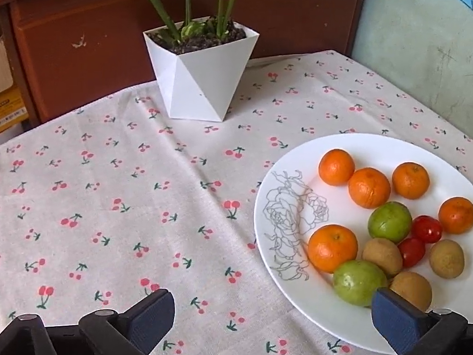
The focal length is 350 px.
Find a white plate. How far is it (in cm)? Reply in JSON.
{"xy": [295, 203], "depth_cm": 26.3}
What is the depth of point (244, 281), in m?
0.227
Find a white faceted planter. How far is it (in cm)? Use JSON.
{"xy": [198, 83], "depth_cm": 29.1}
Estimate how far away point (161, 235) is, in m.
0.244
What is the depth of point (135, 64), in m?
0.335
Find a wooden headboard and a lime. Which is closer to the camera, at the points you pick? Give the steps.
Wooden headboard: pixel (74, 12), depth ≈ 25.3 cm
Lime: pixel (358, 279), depth ≈ 19.9 cm
Comparison: 19.9 < 25.3
Answer: lime
